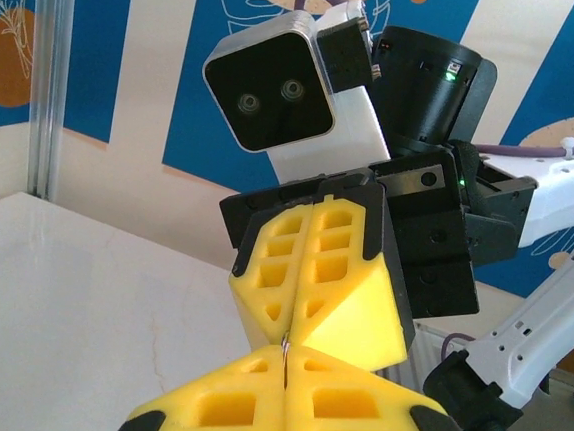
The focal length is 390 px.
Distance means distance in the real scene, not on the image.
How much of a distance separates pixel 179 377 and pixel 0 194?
51.9cm

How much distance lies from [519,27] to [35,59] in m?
0.793

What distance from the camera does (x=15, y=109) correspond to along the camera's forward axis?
0.681m

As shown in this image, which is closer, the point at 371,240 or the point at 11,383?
the point at 371,240

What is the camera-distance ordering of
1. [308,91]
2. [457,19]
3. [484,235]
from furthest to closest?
[457,19] → [484,235] → [308,91]

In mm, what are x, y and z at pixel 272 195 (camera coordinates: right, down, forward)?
(-6, -9, 173)

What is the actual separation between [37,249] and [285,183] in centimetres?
58.2

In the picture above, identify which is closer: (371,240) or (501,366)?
(371,240)

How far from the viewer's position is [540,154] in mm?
314

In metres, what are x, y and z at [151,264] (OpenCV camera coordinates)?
(-0.230, 0.083, 0.664)

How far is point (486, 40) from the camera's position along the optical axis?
594 mm

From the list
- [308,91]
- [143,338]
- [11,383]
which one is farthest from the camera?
[143,338]

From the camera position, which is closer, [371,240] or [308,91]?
[371,240]

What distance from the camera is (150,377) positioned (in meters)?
0.461

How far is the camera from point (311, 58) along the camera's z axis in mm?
139

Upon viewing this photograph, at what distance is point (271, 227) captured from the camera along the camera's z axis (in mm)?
142

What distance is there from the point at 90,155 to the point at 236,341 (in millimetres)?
479

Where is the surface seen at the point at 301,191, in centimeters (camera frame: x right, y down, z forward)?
(0.6, -1.0, 17.0)

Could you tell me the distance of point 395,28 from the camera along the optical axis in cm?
21.7

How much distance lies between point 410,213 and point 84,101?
74.4 centimetres

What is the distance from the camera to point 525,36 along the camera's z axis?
585 millimetres

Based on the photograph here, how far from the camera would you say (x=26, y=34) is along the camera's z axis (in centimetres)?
64.9

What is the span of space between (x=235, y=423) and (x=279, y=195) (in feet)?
0.361
